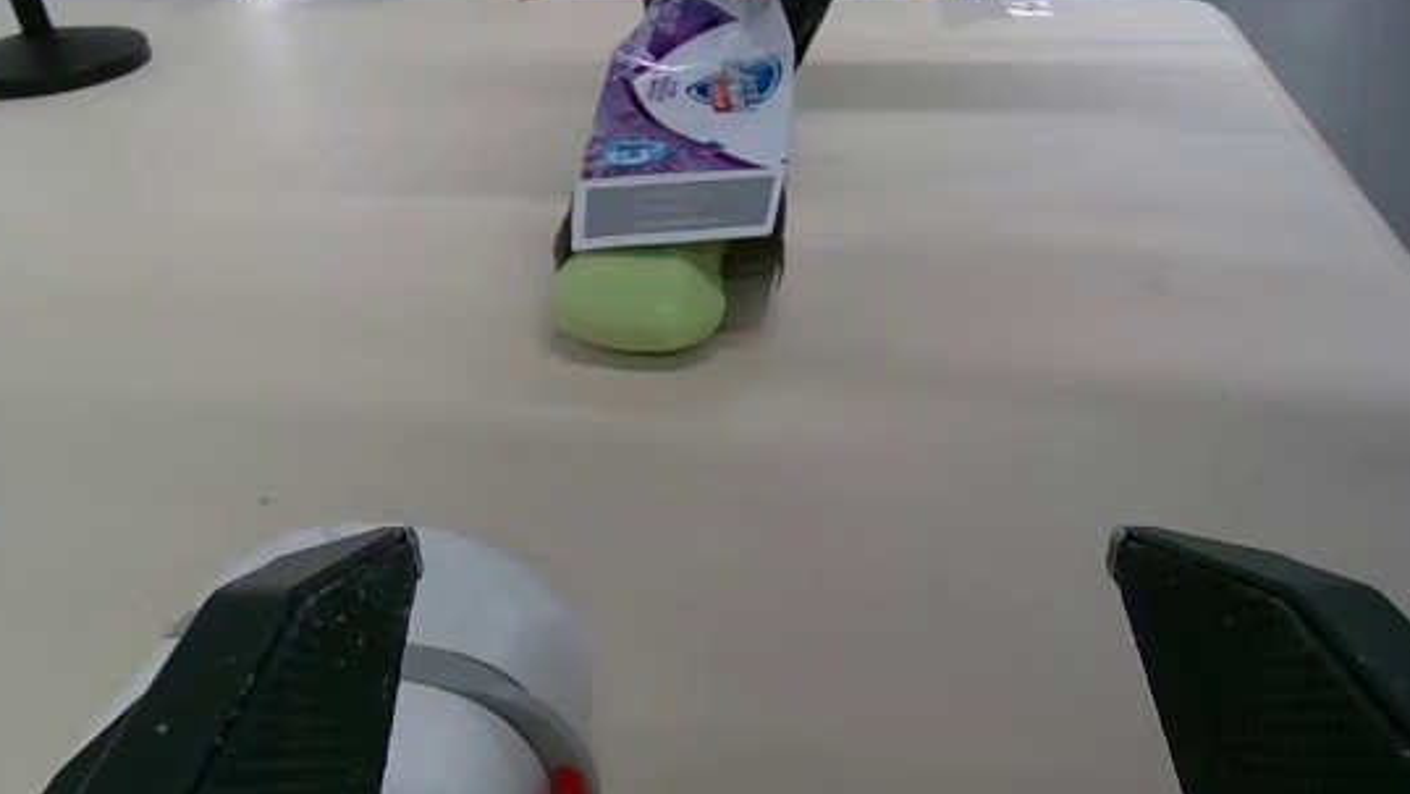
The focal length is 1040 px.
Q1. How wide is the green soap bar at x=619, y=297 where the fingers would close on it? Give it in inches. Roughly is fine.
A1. 1 in

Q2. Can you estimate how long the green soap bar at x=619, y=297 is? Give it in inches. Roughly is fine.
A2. 2 in

